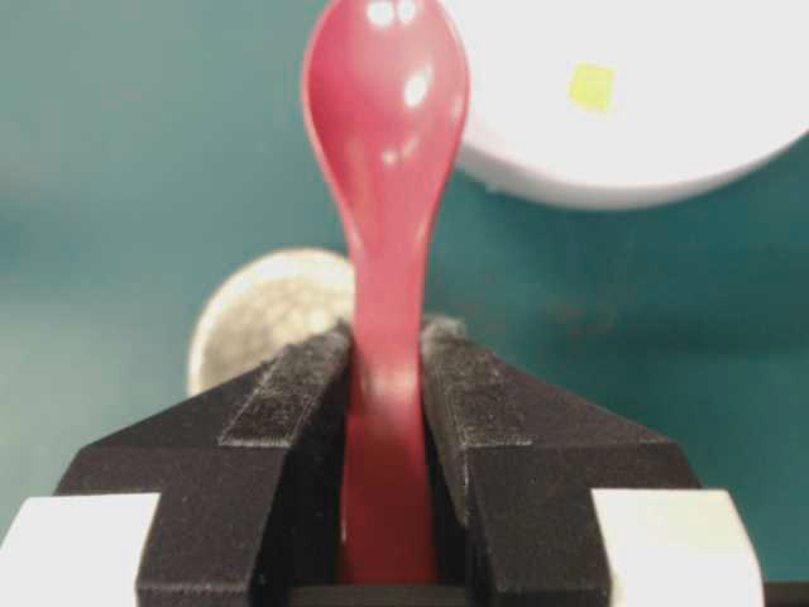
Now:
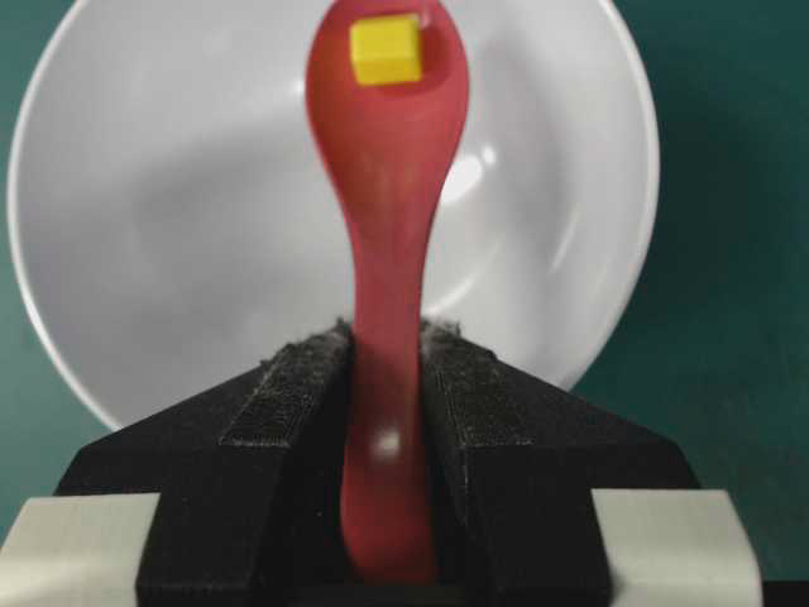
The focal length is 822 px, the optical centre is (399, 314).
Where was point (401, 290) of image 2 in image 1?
moved
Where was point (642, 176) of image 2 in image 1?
out of view
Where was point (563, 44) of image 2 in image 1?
out of view
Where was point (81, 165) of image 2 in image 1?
out of view
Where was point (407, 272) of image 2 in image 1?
moved
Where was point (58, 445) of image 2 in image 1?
[279, 203]
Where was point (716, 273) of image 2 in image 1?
out of view
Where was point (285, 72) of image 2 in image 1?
out of view
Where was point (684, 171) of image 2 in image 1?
out of view
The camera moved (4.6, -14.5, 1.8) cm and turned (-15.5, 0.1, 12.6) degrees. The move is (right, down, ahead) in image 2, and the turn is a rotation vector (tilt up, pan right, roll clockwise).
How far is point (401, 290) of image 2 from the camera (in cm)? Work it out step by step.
Match in image 1: it moved, so can't triangulate
Estimated depth ≈ 16.1 cm
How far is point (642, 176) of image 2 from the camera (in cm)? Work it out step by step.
Match in image 1: out of view, so can't triangulate
Estimated depth ≈ 18.6 cm
